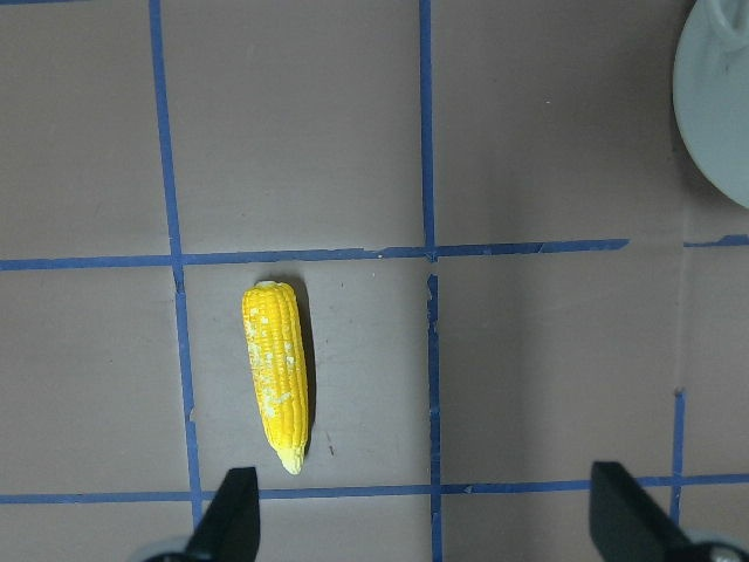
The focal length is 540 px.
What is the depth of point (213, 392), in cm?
53.3
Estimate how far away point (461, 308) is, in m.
0.518
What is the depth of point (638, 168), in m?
0.499
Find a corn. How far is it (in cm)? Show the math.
Location: (269, 303)
Endpoints: (266, 281), (291, 472)
Span in the image = √((291 − 266)² + (472 − 281)²) = 193 px
True span ≈ 18.4 cm
Depth = focal length × true span / span in the image = 540 × 18.4 / 193 = 51.5 cm
